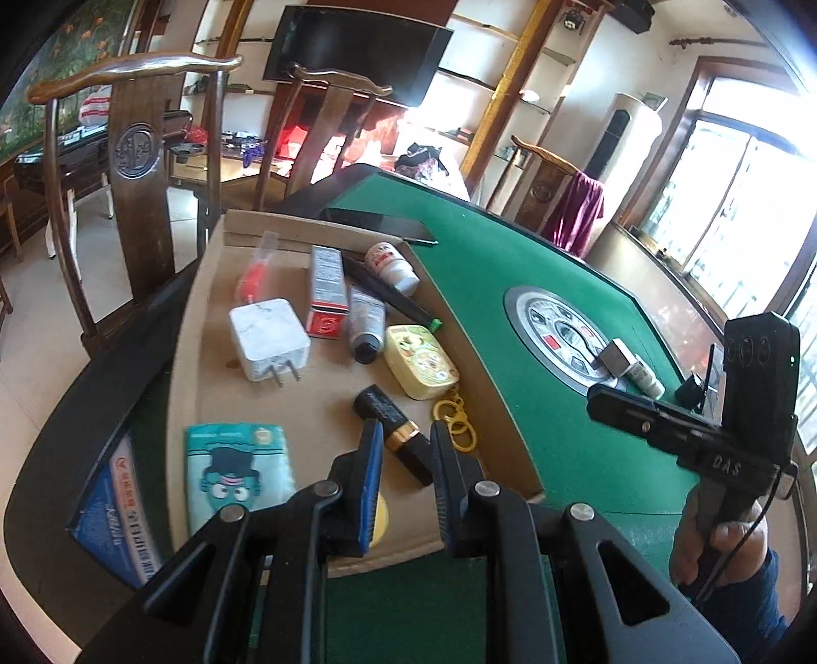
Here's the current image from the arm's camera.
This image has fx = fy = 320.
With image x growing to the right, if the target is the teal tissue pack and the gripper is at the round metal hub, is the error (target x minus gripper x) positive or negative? negative
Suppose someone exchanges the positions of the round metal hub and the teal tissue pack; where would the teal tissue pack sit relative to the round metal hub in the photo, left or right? right
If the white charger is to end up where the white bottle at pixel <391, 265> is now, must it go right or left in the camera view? right
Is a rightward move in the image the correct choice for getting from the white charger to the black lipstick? yes
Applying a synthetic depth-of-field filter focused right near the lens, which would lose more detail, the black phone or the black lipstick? the black phone
